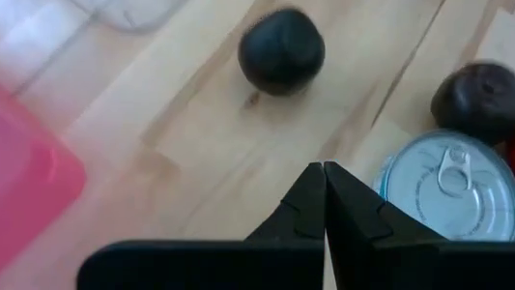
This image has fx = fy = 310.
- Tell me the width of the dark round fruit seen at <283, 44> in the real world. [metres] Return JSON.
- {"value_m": 0.054}
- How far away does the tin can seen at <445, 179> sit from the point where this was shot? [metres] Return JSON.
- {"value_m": 0.192}
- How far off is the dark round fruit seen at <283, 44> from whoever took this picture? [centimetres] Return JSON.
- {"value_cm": 18.8}
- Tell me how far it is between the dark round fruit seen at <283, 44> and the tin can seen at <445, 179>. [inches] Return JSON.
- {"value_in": 5.1}
